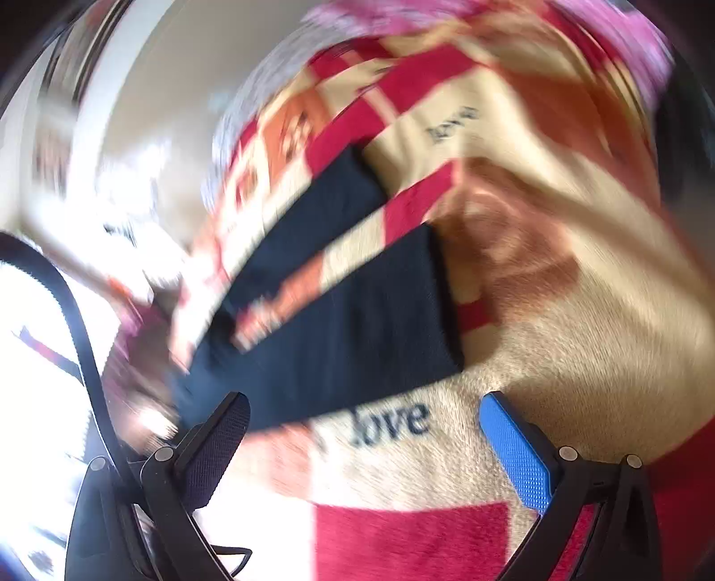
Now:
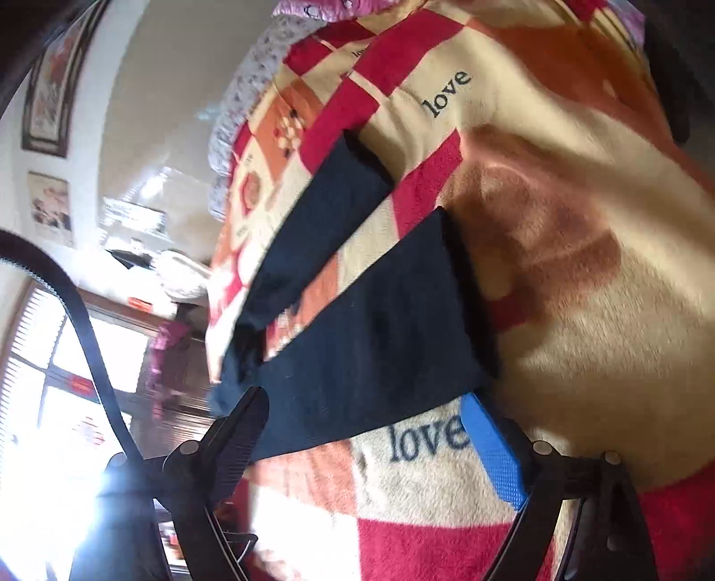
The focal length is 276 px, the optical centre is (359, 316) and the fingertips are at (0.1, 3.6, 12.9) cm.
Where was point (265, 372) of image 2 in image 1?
[235, 356]
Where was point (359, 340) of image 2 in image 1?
[333, 330]
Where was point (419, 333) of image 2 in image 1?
[394, 328]
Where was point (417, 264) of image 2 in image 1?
[400, 269]
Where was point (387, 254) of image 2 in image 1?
[373, 258]
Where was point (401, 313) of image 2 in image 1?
[378, 309]
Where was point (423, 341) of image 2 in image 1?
[395, 334]
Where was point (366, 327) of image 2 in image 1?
[344, 320]
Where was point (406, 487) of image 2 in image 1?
[365, 472]
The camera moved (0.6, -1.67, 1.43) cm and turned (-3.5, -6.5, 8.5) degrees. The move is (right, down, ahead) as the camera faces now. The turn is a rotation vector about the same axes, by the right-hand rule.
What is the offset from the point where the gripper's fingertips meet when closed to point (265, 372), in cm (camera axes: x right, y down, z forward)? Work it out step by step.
In image 1: (235, 356)
Lens distortion: too large to triangulate
Estimated depth ≈ 32.1 cm
Right of the camera ≈ -11.7 cm
Down from the camera ≈ 6.8 cm
From the fingertips = (right, down, depth) - fingertips = (-11.7, 6.8, 32.1) - (0.1, 3.6, 12.9) = (-11.8, 3.2, 19.2) cm
Between the fingers? no
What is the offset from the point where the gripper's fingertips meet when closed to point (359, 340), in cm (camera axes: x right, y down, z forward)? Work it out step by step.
In image 1: (333, 330)
Lens distortion: small
Corrected for the turn = (333, 330) rotated by (3.5, 6.5, -8.5) degrees = (365, 315)
Parallax in y = 315 - 340 = -25 px
Pixels from centre = 315 - 316 = -1 px
Depth = (focal length * move down - pixels from centre * move ahead) / parallax = (276 * (-1.67) - (-1) * 1.43) / (-25) = (-460.92 - (-1.43)) / (-25) = -459.49 / (-25) = 18.4 cm
Right of the camera = (x - centre x) * depth / focal length = (359 - 359) * 18.4 / 276 = 0.0 cm
Down from the camera = (y - centre y) * depth / focal length = (340 - 316) * 18.4 / 276 = 1.6 cm
From the fingertips = (right, down, depth) - fingertips = (0.0, 1.6, 18.4) - (0.1, 3.6, 12.9) = (-0.1, -2.0, 5.5) cm
Between the fingers? no
